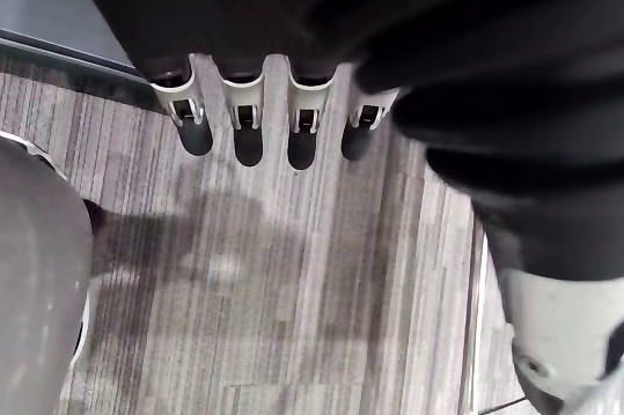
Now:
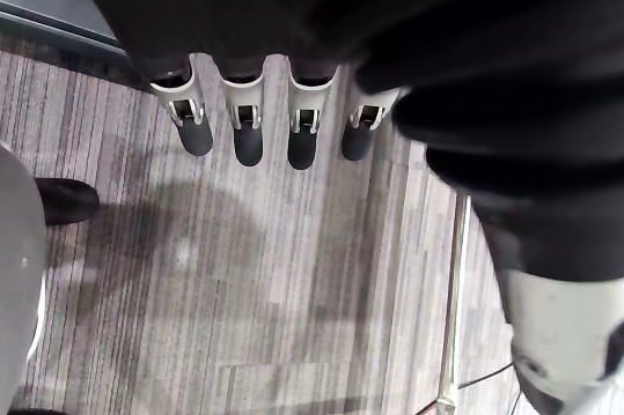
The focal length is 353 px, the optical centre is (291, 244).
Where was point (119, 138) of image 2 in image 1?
[124, 156]
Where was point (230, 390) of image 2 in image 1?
[235, 410]
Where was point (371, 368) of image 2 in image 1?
[384, 390]
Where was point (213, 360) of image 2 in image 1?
[217, 379]
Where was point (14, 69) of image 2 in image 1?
[23, 92]
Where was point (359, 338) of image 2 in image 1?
[372, 358]
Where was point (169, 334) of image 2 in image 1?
[172, 352]
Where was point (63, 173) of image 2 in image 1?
hidden
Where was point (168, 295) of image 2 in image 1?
[171, 312]
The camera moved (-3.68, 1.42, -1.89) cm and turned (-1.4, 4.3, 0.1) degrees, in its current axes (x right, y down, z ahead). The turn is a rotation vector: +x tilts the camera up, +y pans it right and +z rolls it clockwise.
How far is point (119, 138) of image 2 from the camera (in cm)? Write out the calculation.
In image 1: (124, 156)
Lens distortion: small
With the camera's turn undone = (124, 156) rotated by (1.4, -4.3, -0.1) degrees = (89, 143)
Parallax in x = 89 - 119 = -30 px
Pixels from centre = 89 - 291 = -202 px
Depth = (focal length * move right - pixels from centre * move ahead) / parallax = (353 * (-3.68) - (-202) * (-1.89)) / (-30) = (-1299.04 - 381.78) / (-30) = -1680.82 / (-30) = 56.0 cm
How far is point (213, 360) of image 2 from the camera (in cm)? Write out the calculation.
In image 1: (217, 379)
Lens distortion: small
With the camera's turn undone = (217, 379) rotated by (1.4, -4.3, -0.1) degrees = (190, 372)
Parallax in x = 190 - 213 = -23 px
Pixels from centre = 190 - 291 = -101 px
Depth = (focal length * move right - pixels from centre * move ahead) / parallax = (353 * (-3.68) - (-101) * (-1.89)) / (-23) = (-1299.04 - 190.89) / (-23) = -1489.93 / (-23) = 64.8 cm
